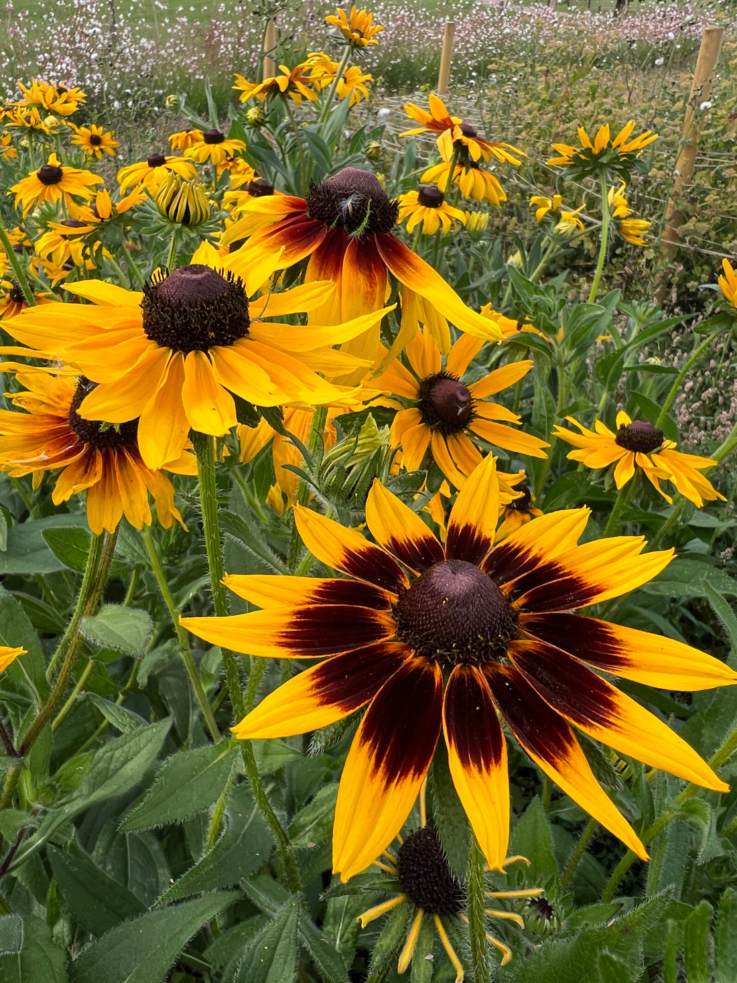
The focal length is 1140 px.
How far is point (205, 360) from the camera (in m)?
0.30
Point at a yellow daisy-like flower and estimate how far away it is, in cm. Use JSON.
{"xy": [452, 408], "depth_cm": 43.0}
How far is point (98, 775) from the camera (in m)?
0.36
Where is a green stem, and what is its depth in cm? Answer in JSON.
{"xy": [74, 629], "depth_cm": 36.0}
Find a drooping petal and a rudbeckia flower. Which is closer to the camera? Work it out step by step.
Drooping petal: at (386, 765), depth ≈ 25.0 cm
Rudbeckia flower: at (354, 256), depth ≈ 34.4 cm
Depths: 25.0 < 34.4
Closer: drooping petal
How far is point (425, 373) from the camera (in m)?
0.45
